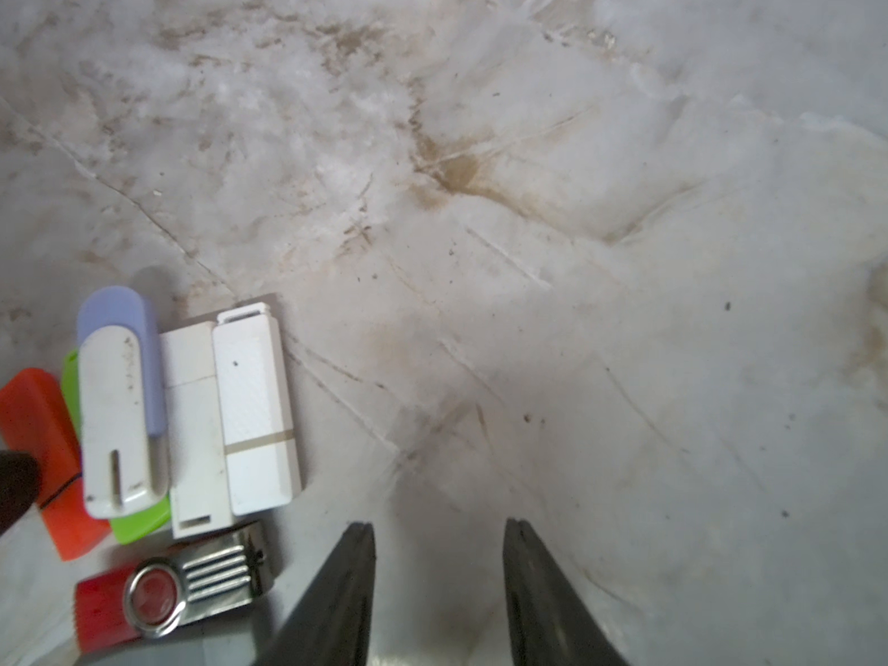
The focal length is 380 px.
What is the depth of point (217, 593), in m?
0.10
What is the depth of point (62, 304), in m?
0.13
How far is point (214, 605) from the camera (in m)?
0.10
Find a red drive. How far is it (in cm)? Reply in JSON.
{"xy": [145, 599], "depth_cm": 10.2}
